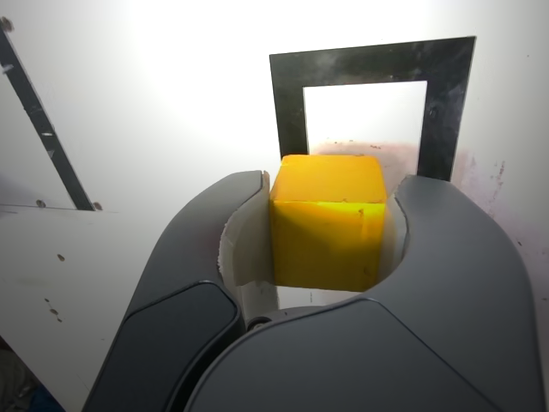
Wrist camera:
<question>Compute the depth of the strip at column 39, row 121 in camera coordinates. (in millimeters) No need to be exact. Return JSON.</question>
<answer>{"result_mm": 245}</answer>
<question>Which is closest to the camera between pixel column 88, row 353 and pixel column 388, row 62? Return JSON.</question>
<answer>{"result": "pixel column 388, row 62"}</answer>
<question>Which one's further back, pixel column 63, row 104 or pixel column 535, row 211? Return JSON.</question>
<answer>{"result": "pixel column 63, row 104"}</answer>
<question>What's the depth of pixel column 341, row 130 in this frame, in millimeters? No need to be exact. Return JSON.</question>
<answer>{"result_mm": 188}</answer>
